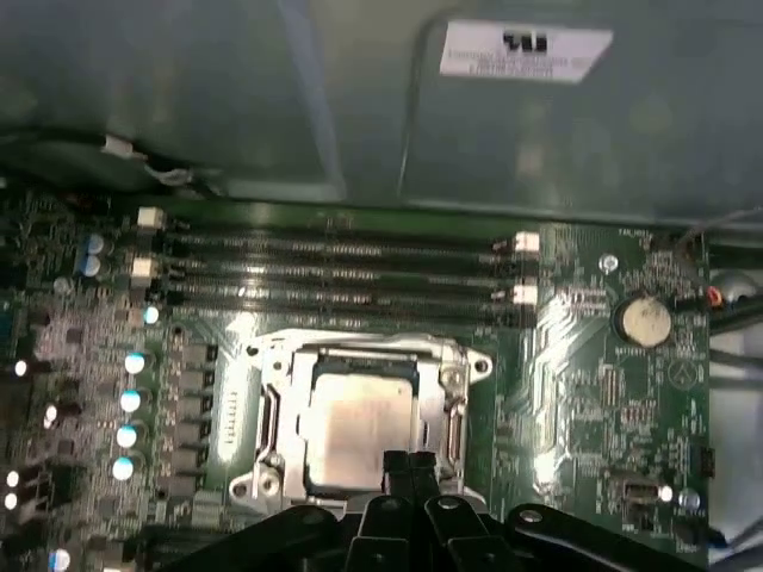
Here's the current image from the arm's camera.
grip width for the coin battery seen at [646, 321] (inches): 0.9
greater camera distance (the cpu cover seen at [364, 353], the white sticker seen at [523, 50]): cpu cover
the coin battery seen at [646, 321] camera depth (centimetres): 19.1
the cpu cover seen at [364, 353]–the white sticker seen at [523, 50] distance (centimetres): 12.8
